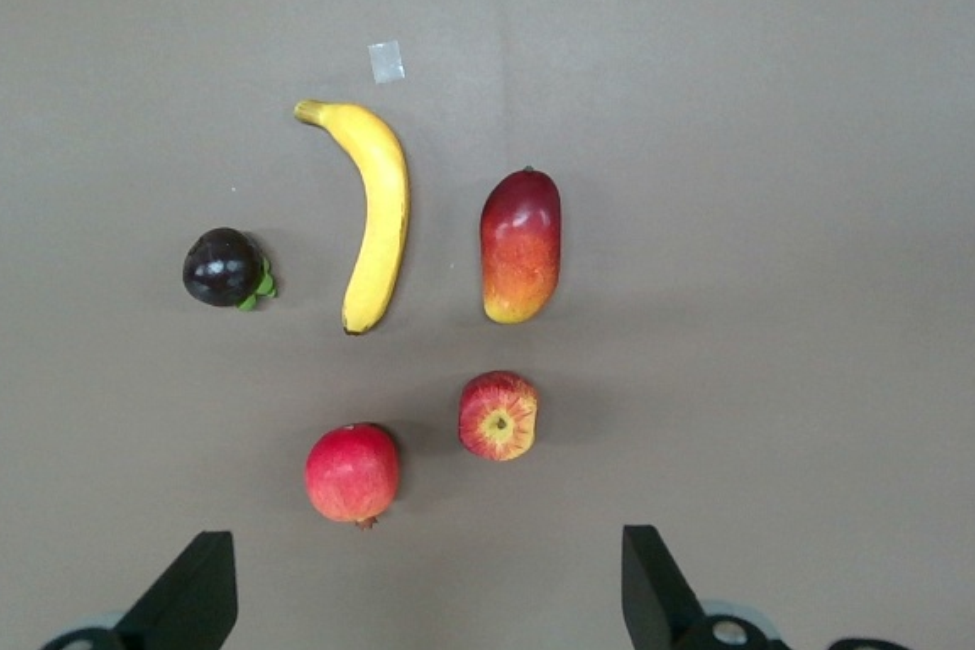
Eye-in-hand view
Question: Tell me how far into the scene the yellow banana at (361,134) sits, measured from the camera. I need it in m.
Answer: 0.502 meters

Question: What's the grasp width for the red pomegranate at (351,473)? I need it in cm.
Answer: 7.3 centimeters

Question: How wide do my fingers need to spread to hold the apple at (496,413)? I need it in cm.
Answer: 6.0 centimeters

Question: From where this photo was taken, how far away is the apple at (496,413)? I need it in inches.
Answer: 20.3 inches

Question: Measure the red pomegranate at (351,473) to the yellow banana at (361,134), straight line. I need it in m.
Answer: 0.263 meters

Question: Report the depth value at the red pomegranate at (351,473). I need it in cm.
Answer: 51.3 centimeters

